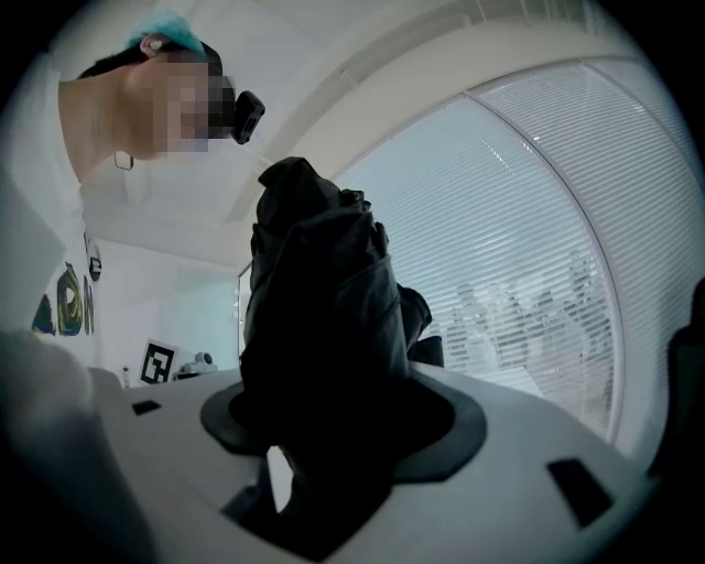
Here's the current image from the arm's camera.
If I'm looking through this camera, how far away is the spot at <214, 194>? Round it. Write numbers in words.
One hundred sixty-one centimetres
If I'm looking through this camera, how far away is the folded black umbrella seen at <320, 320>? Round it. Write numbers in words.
Seven centimetres
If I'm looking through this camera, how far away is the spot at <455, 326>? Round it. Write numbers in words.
Fifty-three centimetres
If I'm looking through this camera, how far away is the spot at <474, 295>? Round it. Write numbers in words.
Fifty-one centimetres
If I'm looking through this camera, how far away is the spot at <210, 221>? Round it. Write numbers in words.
One hundred eighty-six centimetres
